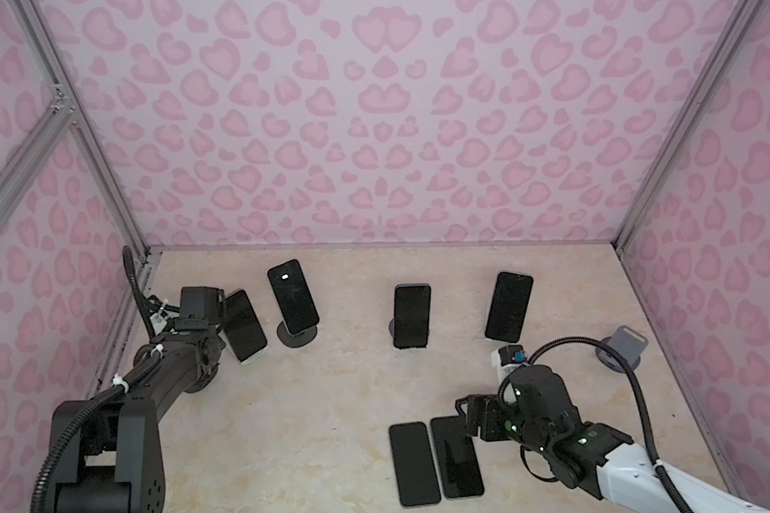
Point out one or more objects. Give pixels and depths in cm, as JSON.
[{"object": "dark round stand", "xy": [299, 340], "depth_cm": 104.4}, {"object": "blue-edged smartphone", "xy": [412, 302], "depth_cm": 97.6}, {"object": "aluminium diagonal frame beam", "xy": [54, 121], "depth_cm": 88.1}, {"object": "silver smartphone on round stand", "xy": [288, 282], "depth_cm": 97.4}]
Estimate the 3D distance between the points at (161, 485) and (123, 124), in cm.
77.2
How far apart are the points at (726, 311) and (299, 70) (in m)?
0.93
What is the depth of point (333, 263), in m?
1.20
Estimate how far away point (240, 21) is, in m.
0.87
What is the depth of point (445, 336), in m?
1.06
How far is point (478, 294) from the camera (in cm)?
114.6
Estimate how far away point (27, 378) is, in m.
0.86
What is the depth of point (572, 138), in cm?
105.2
